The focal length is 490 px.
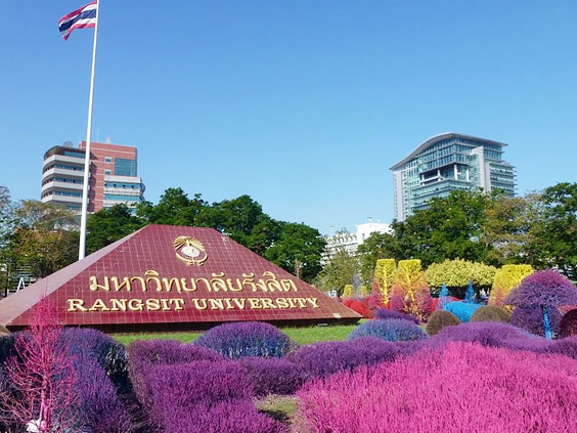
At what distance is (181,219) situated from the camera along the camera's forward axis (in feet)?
130

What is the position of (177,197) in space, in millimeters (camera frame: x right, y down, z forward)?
(-9516, -1646, 41608)

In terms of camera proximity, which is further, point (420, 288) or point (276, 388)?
point (420, 288)

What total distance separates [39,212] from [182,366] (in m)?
44.4

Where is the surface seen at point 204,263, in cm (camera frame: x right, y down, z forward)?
(-297, 166, 1705)

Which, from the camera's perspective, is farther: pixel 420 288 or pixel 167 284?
pixel 420 288

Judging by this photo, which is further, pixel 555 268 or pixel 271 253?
pixel 555 268

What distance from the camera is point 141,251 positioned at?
1647 centimetres

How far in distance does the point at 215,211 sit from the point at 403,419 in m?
37.5

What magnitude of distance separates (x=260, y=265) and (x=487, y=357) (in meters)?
11.8

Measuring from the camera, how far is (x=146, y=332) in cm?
1403

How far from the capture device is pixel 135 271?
611 inches

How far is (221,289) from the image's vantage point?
16133 millimetres

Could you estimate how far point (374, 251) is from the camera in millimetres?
45995

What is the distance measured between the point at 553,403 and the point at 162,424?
4.04 meters

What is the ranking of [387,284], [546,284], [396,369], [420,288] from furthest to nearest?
[387,284] > [420,288] > [546,284] > [396,369]

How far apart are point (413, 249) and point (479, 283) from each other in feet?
27.1

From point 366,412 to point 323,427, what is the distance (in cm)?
61

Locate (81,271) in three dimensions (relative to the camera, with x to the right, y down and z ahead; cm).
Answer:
(-625, 167, 1453)

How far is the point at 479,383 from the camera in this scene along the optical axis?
210 inches

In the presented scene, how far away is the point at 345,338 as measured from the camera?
13537 millimetres

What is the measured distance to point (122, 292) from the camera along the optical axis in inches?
572

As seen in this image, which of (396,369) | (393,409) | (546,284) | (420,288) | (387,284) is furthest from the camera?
(387,284)
